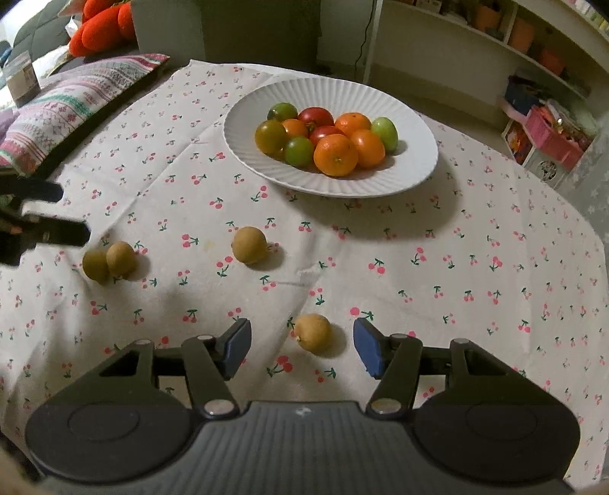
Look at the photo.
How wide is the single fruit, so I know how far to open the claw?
~0.027 meters.
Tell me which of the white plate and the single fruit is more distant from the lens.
The white plate.
